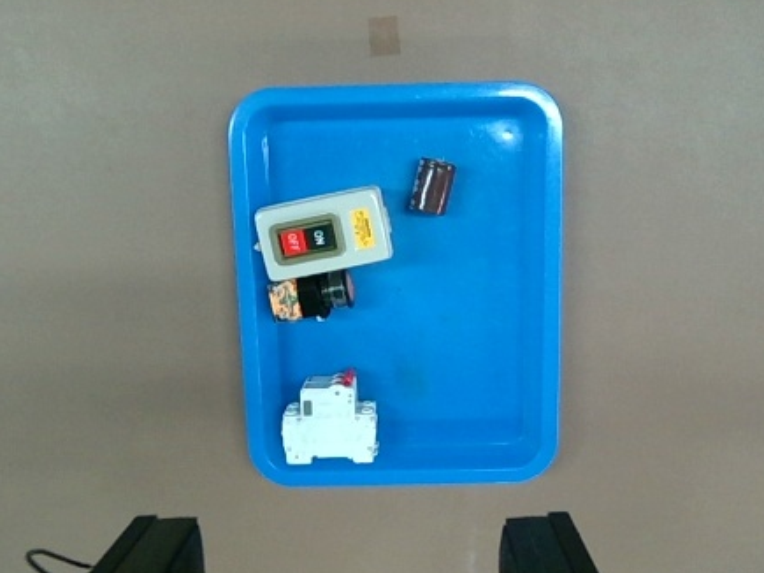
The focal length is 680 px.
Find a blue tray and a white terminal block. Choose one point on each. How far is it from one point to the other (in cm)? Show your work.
Blue tray: at (450, 329), depth ≈ 58.6 cm
White terminal block: at (325, 426), depth ≈ 56.6 cm
Gap across the image ≈ 13.2 cm
Depth gap = 58.6 - 56.6 = 2.0 cm
Total distance = sqrt(gap across the image^2 + depth gap^2) = sqrt(13.2^2 + 2.0^2) = 13.4 cm
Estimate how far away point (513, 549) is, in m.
0.155
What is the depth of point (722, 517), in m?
0.618
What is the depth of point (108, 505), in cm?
62.1
